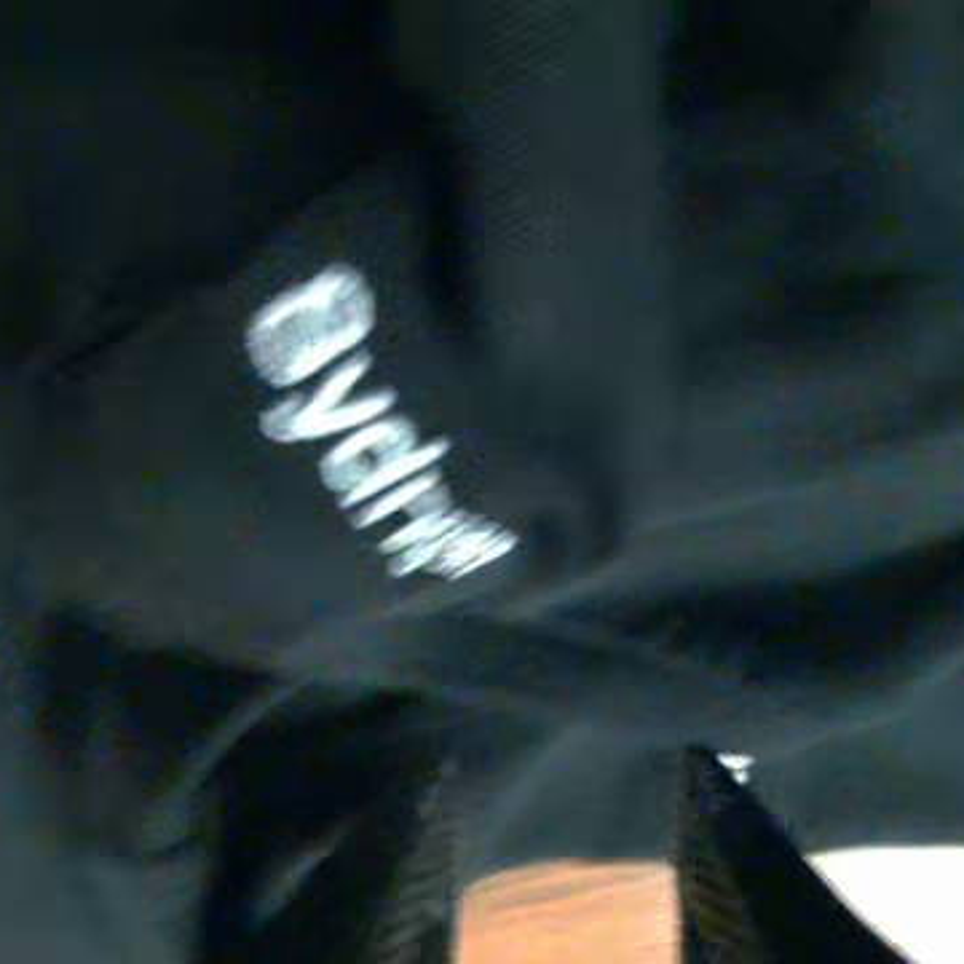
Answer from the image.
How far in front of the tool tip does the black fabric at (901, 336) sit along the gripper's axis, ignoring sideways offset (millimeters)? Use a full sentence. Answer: The black fabric at (901, 336) lies ahead of the gripper tips, along the gripper axis, by 51 millimeters.
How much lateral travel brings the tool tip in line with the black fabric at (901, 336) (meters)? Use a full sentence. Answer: Centering the tool tip on the black fabric at (901, 336) calls for a sideways translation of 0.048 meters right.
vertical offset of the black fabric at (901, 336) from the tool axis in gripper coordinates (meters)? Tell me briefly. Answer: Move the gripper 0.036 meters up.
